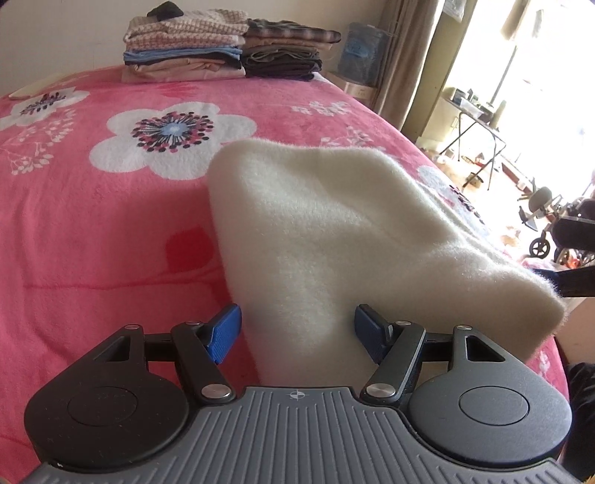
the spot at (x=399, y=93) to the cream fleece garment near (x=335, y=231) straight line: 169.7 centimeters
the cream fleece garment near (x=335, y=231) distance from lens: 18.5 centimeters
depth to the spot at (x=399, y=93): 146.6 centimeters
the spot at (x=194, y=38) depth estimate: 45.5 centimeters
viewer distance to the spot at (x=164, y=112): 39.5 centimeters
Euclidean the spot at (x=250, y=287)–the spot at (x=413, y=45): 177.8 centimeters
